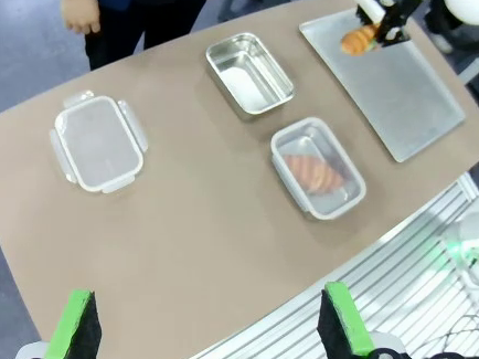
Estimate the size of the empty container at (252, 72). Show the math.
Physical span ≈ 18.2 cm
Opposite edges: (225, 38), (272, 108)
Apparent span = √((272 - 225)² + (108 - 38)²) = 84 px
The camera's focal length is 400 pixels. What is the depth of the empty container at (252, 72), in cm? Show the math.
Distance from the camera = focal length · physical span / apparent span = 400 · 18.2 / 84 = 86.7 cm
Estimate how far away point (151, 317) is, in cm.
66.4
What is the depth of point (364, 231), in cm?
76.5
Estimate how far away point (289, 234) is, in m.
0.744
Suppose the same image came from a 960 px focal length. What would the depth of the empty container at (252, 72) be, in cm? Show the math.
Distance from the camera = focal length · physical span / apparent span = 960 · 18.2 / 84 = 208.0 cm
